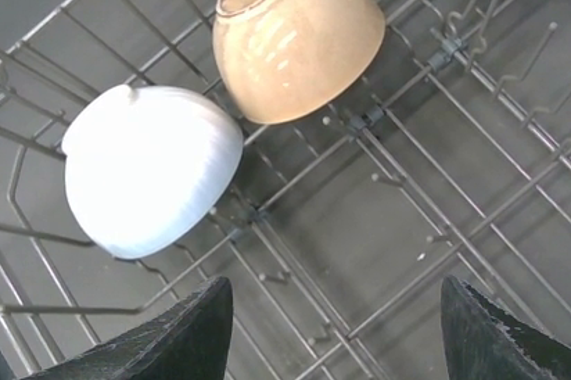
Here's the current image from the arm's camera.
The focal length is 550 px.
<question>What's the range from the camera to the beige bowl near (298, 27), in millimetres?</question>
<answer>I'd say 309 millimetres.</answer>
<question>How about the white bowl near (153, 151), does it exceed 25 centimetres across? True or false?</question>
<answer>False.</answer>
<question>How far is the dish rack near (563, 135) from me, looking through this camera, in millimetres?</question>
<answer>Approximately 389 millimetres.</answer>
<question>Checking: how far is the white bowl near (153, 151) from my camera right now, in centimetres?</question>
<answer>Estimated at 30.5 centimetres.</answer>
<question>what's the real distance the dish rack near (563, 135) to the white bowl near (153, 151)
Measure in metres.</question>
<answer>Estimated: 0.278 metres.</answer>
